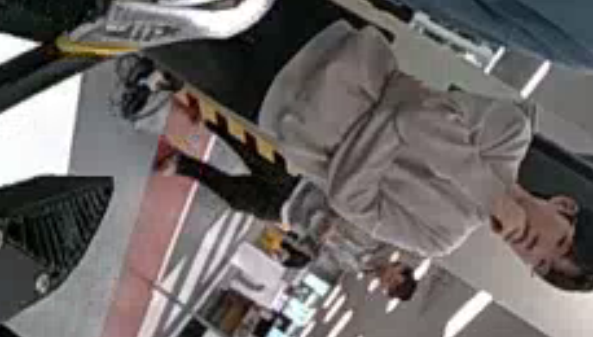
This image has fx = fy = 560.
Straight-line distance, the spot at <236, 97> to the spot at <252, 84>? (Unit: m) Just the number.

0.05

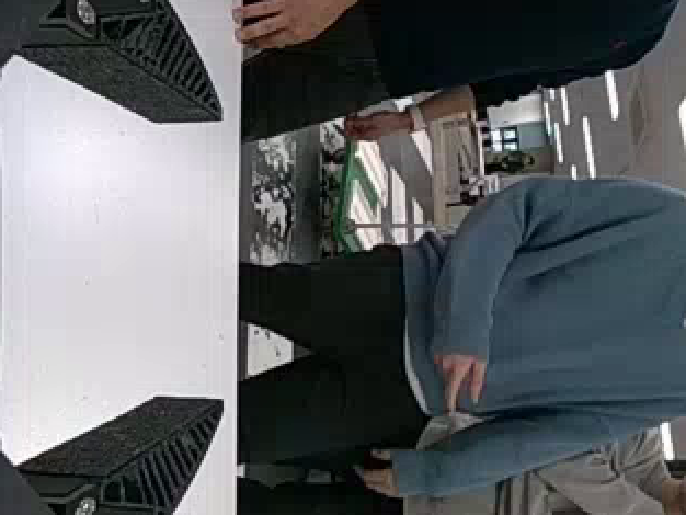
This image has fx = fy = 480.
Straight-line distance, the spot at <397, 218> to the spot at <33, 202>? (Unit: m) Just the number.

4.35

